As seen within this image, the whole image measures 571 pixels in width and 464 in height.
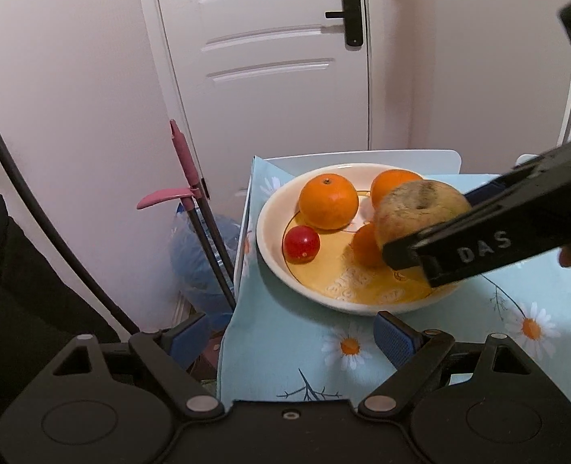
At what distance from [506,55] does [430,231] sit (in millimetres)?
683

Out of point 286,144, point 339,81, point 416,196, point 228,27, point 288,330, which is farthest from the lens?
point 286,144

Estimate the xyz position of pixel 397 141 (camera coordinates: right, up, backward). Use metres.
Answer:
(0.494, 0.408, -1.243)

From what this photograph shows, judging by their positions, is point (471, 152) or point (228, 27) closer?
point (471, 152)

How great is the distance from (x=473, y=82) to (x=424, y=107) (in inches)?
14.60

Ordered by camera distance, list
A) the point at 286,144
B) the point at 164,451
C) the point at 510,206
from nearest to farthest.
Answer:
the point at 164,451, the point at 510,206, the point at 286,144

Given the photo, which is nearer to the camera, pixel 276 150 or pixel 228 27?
pixel 228 27

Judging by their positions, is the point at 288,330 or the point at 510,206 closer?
the point at 510,206

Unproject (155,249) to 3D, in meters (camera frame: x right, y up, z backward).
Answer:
(-0.458, -0.058, -0.998)

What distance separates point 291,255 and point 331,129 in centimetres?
107.6

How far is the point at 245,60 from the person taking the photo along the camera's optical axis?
1.02 m

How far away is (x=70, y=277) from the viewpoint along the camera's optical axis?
1.789ft

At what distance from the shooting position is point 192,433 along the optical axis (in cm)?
4.9

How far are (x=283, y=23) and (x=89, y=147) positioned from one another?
2.599 ft

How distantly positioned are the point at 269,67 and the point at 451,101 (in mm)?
674

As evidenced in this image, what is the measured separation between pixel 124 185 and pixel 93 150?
17.6 centimetres

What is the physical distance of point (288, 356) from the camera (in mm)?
206

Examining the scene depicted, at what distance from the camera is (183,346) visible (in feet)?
0.37

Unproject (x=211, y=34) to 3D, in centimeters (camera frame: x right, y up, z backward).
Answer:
(-28.4, 75.1, -94.5)

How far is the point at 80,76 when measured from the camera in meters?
0.57

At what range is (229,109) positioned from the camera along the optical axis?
1153mm

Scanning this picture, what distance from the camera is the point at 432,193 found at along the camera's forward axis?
0.18 meters

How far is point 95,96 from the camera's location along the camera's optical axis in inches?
25.51
